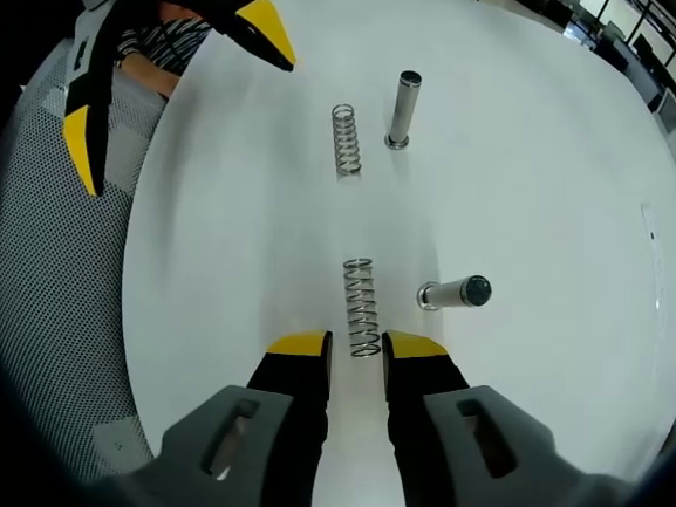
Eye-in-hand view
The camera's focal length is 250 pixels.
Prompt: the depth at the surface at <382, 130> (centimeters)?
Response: 16.2

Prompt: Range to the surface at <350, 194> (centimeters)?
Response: 15.0

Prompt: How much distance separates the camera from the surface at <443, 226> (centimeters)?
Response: 14.2

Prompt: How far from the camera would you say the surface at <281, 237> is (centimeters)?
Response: 14.5

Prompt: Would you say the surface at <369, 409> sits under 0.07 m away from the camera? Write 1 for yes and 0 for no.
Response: 0

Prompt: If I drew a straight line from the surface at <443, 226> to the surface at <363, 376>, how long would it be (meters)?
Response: 0.100

